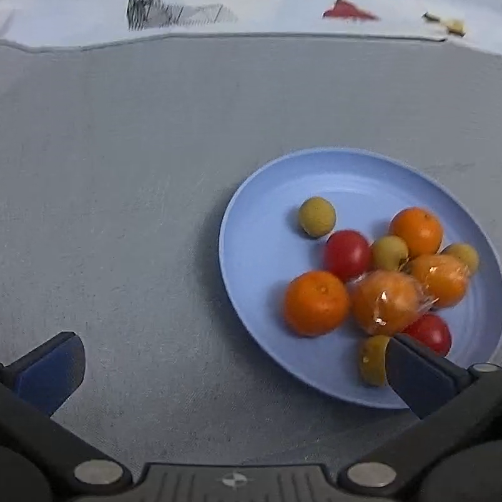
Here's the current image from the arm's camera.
Question: I'm about to grab the red fruit at pixel (345, 251). How wide is it (inches)? Just the number.
Answer: 1.2

Question: Measure how far the red fruit at pixel (345, 251) and the light blue plate at pixel (262, 243) are from each other. In inches, please. Just the number.
Answer: 2.2

